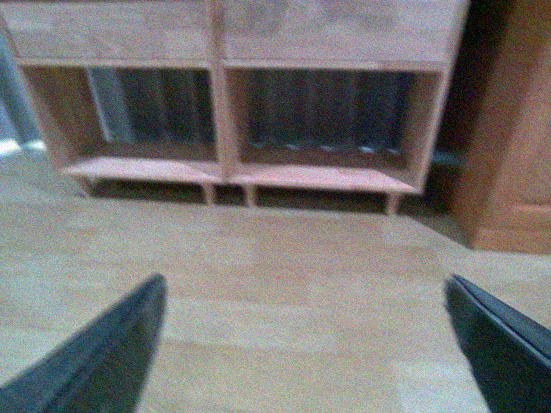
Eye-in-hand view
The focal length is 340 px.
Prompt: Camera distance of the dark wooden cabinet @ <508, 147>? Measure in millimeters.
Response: roughly 802 millimeters

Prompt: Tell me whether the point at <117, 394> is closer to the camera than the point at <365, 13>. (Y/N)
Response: Y

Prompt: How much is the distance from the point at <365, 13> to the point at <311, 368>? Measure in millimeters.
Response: roughly 792 millimeters

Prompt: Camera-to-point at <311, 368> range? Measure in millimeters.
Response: roughly 647 millimeters

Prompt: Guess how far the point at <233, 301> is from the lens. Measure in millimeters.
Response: roughly 790 millimeters

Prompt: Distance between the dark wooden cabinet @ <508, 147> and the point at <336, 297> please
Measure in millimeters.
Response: roughly 541 millimeters

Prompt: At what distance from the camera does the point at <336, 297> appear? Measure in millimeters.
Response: roughly 799 millimeters

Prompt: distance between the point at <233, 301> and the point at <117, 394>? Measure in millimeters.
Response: roughly 736 millimeters

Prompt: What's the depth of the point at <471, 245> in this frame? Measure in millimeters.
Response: roughly 949 millimeters

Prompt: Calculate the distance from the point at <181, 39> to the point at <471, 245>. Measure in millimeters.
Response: roughly 959 millimeters

